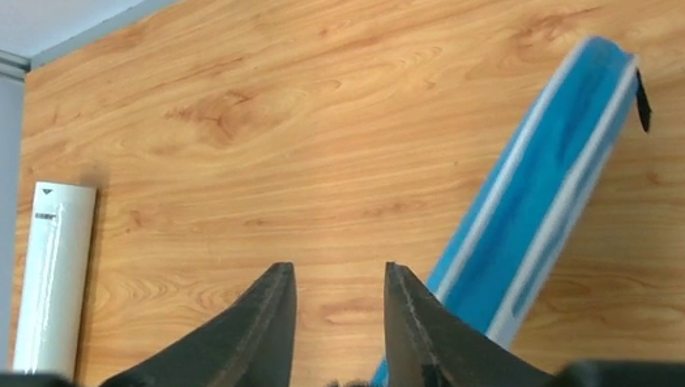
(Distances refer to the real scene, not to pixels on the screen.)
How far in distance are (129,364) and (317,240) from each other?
0.940 feet

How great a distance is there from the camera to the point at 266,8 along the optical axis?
0.547 meters

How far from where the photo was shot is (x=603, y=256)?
34.5cm

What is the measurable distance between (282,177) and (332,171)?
0.055 metres

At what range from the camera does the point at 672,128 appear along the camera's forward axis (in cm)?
33.3

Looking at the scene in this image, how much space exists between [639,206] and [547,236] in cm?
18.8

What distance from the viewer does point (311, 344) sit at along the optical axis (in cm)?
46.4

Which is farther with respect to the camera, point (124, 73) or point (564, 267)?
point (124, 73)

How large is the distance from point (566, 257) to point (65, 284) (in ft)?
1.777

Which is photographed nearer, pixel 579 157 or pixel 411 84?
pixel 579 157

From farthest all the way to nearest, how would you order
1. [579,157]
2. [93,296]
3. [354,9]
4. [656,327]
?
[93,296], [354,9], [656,327], [579,157]

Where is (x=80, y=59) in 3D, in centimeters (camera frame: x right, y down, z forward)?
(-34.9, -17.8, 74.4)

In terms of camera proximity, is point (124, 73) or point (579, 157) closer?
point (579, 157)

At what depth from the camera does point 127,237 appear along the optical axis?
0.632 m

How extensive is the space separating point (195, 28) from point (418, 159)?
321mm

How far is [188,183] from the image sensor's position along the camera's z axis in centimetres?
58.2

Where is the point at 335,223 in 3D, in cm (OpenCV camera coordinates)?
(-0.5, 2.5, 46.6)

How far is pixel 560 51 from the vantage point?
1.240ft

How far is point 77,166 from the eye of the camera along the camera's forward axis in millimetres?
714

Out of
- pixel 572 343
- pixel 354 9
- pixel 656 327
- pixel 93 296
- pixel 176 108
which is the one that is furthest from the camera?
pixel 93 296

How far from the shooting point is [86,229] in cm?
65.5

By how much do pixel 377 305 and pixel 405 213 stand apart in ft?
0.246

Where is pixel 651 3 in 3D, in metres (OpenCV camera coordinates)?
(0.192, -0.118, 0.349)
